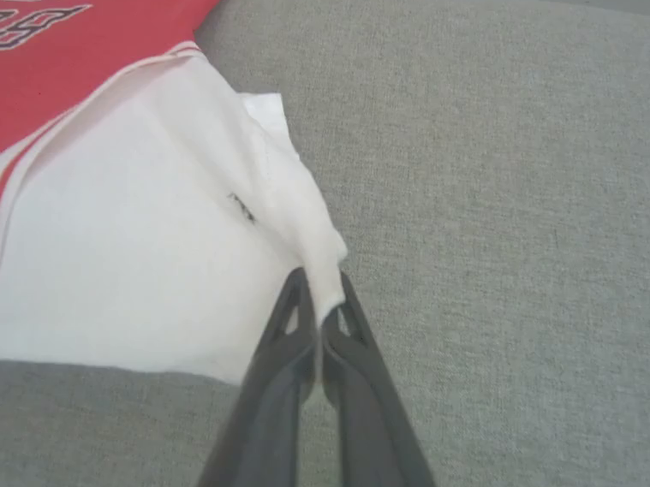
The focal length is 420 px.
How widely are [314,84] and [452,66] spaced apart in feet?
0.250

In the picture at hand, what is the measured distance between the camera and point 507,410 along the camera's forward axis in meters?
0.170

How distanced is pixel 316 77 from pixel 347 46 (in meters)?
0.029

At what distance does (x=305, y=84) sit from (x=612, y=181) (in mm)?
160

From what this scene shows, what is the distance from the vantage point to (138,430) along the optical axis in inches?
6.30

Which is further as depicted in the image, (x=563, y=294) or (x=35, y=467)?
(x=563, y=294)

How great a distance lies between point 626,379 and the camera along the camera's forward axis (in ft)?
0.578

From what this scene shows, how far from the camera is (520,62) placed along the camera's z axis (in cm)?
23.4

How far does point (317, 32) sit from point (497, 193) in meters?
0.134

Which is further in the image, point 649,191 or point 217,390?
point 649,191

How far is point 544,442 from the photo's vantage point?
16.7 centimetres

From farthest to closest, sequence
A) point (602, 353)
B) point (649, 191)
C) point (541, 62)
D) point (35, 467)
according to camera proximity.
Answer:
point (541, 62)
point (649, 191)
point (602, 353)
point (35, 467)

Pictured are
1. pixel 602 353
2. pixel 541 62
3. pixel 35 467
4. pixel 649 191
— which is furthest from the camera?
pixel 541 62

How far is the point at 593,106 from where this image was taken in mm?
224

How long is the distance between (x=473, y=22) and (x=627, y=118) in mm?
98

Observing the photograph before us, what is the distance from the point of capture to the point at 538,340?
18.0 cm

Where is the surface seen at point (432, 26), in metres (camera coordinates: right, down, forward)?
(0.062, -0.125, 0.243)

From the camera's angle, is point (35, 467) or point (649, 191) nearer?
point (35, 467)

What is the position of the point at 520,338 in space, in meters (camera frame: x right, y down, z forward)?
(0.081, 0.040, 0.180)

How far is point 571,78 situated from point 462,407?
0.184m

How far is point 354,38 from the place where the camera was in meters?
0.237

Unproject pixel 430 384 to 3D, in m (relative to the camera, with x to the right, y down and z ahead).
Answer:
(0.042, 0.057, 0.171)

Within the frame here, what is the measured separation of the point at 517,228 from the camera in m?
0.197
